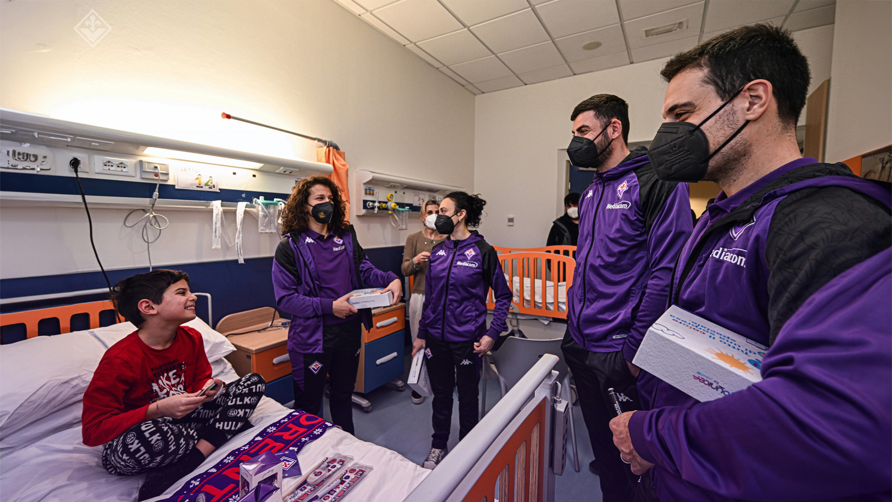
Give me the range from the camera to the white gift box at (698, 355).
I'd say 0.59 metres.
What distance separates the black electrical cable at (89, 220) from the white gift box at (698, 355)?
About 1.88 metres, straight-line.
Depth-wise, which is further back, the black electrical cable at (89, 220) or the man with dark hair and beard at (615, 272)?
That's the black electrical cable.
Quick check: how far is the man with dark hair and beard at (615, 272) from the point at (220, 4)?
They're about 2.01 metres apart.
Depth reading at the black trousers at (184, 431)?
The black trousers at (184, 431) sits about 1.16 metres away.
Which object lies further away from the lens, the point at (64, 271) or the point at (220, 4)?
Probably the point at (220, 4).
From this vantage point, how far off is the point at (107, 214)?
That's 1.54 metres.
